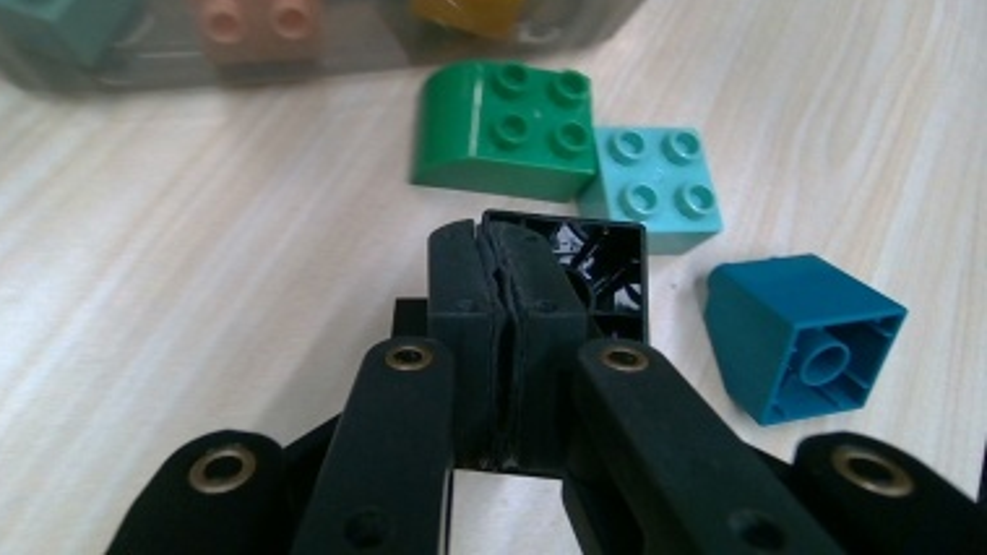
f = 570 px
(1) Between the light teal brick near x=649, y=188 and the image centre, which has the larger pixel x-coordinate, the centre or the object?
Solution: the object
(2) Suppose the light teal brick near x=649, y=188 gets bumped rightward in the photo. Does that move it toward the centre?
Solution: no
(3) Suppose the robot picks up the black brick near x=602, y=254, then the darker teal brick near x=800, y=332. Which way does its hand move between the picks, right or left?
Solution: right
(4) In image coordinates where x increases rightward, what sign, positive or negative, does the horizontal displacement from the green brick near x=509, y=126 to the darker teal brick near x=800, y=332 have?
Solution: positive
